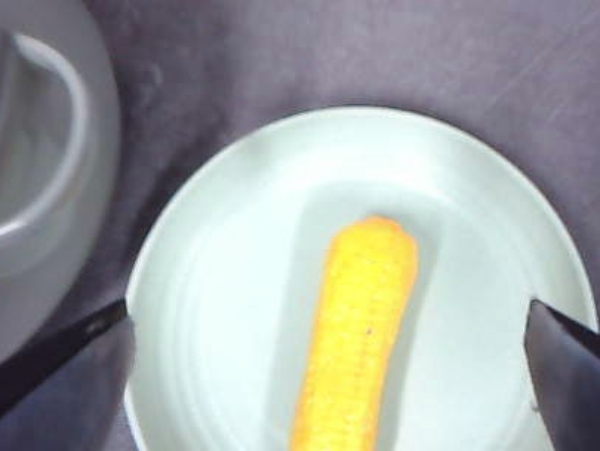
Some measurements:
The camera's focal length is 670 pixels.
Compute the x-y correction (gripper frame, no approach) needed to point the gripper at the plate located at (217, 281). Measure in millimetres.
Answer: Shift 53 millimetres to the left and 82 millimetres down.
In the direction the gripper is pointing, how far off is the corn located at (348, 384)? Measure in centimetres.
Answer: 10.1 centimetres ahead.
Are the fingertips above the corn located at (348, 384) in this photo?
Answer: Yes.
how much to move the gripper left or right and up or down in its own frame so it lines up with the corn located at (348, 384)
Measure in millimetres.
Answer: To center the corn located at (348, 384) on the tool axis, the gripper moves 8 millimetres to the right and 95 millimetres down.
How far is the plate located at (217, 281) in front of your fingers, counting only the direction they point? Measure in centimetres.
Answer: Something like 16.2 centimetres.
